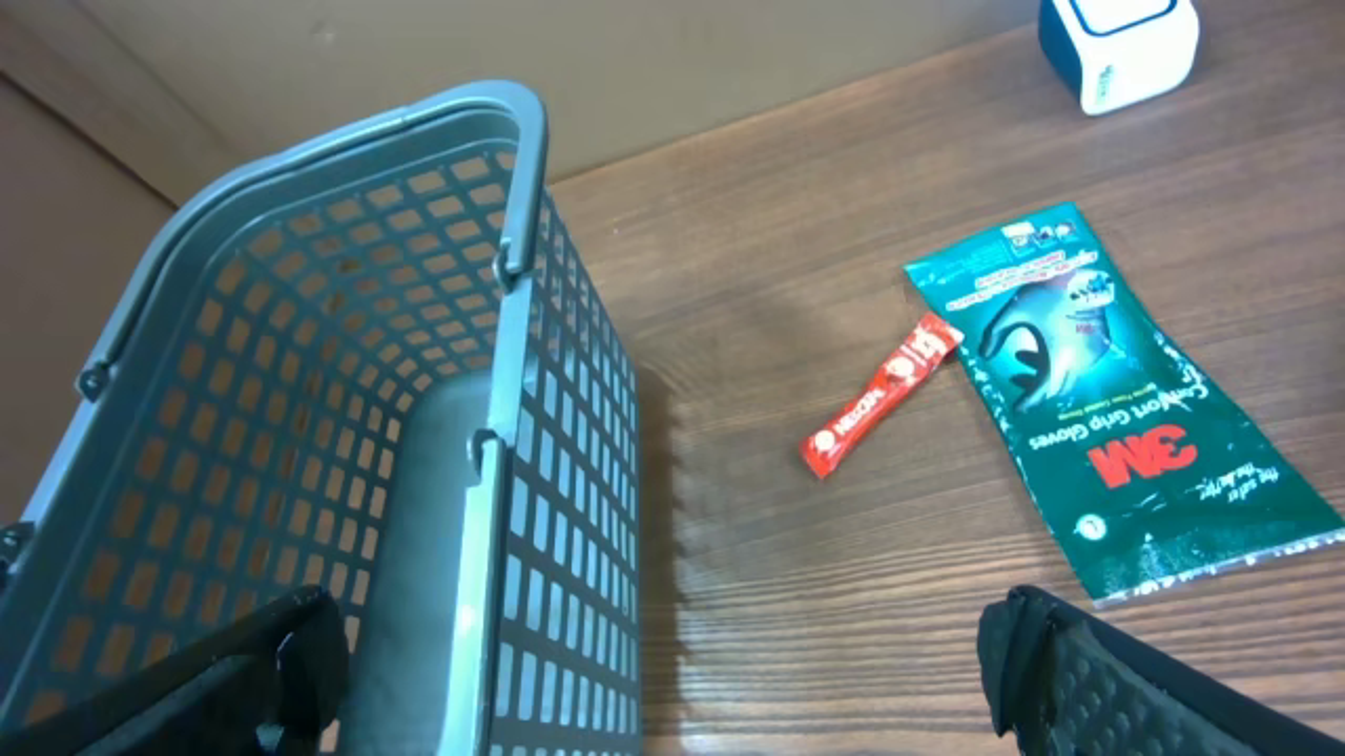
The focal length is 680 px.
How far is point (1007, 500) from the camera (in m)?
0.462
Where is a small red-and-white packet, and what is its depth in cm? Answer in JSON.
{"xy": [904, 370], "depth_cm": 52.1}
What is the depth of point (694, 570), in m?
0.511
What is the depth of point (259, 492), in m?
0.495
